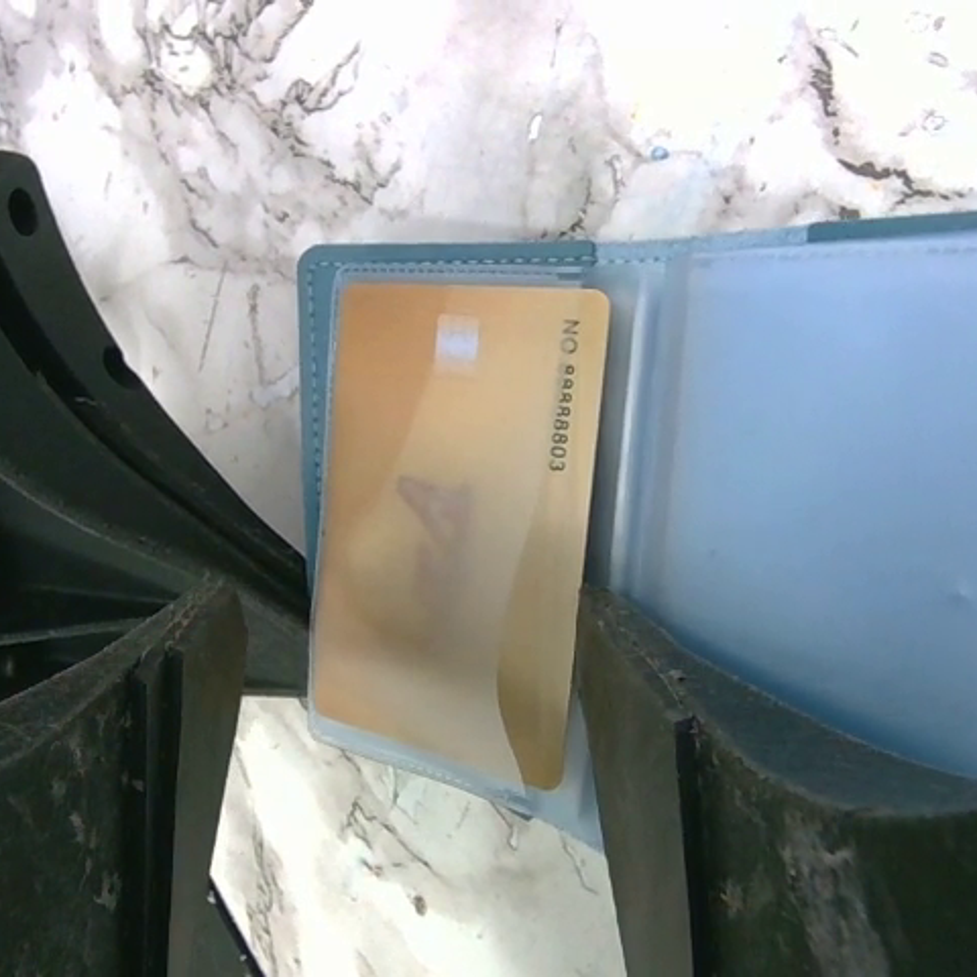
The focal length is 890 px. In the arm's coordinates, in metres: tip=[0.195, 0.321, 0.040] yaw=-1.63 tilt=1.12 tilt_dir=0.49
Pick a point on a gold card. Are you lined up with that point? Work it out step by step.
Gold card: at (469, 361)
Where the gripper would land if lowered vertically: (444, 601)
Offset right in the picture ≈ 0.009 m
Offset up in the picture ≈ 0.041 m
Picture right, in the arm's axes = (cos(yaw), sin(yaw)) = (cos(-1.63), sin(-1.63)) = (-0.059, -0.998)
Picture up, in the arm's axes = (-sin(yaw), cos(yaw)) = (0.998, -0.059)
Move = offset right × picture right + offset up × picture up = 0.009 × (-0.059, -0.998) + 0.041 × (0.998, -0.059) = (0.040, -0.011) m
Target = tip + move = (0.195, 0.321) + (0.040, -0.011) = (0.235, 0.310) m
Length of the move = √(0.040² + (-0.011)²) = 0.041 m
Lined up (within 0.02 m)? 0.041 ≥ 0.02, so no
